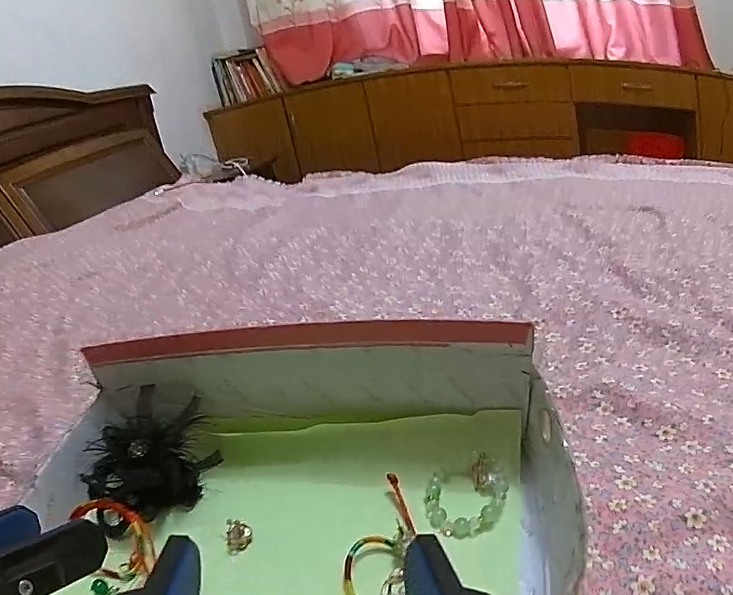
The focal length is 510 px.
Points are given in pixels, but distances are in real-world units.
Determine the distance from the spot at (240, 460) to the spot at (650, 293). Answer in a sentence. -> The spot at (650, 293) lies at a distance from the spot at (240, 460) of about 35.3 cm.
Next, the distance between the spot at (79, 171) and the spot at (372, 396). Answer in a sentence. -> A straight line from the spot at (79, 171) to the spot at (372, 396) would be 149.0 cm long.
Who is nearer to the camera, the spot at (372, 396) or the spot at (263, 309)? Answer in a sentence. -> Weighing the spot at (372, 396) against the spot at (263, 309) for camera distance, the nearer is the spot at (372, 396).
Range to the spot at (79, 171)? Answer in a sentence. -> The z-distance from the camera to the spot at (79, 171) is 138.4 cm.
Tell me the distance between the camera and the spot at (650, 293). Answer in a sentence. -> The z-distance from the camera to the spot at (650, 293) is 39.0 cm.
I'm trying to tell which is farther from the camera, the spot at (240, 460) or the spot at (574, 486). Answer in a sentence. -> Comparing the spot at (574, 486) and the spot at (240, 460), the more distant object is the spot at (240, 460).
